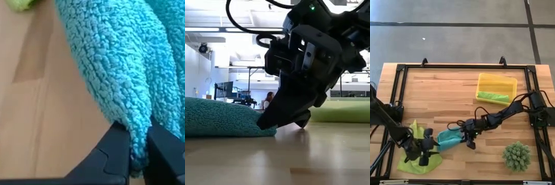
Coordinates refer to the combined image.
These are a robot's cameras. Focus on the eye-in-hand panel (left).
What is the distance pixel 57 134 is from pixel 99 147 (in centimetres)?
5.5

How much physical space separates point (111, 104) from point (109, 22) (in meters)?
0.039

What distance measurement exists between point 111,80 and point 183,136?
0.119ft

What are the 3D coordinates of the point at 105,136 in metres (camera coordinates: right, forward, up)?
(0.005, 0.083, -0.015)

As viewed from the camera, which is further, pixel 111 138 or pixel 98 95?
pixel 98 95

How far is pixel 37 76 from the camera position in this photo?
146mm

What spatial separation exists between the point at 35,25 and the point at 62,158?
88 mm

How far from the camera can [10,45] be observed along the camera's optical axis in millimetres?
168

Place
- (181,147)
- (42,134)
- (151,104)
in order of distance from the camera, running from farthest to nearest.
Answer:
(42,134), (151,104), (181,147)

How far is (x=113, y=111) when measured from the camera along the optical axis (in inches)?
3.87

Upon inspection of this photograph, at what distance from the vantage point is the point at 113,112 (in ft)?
0.323

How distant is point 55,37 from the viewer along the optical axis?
14.7cm

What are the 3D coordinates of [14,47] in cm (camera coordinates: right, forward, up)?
(-5.2, 16.6, 3.0)

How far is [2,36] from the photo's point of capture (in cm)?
17.7

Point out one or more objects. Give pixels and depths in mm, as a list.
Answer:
- teal towel (133,124): 91 mm

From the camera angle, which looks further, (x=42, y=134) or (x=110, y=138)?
(x=42, y=134)

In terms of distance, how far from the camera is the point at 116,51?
0.105 meters

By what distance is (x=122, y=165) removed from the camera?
0.064 metres
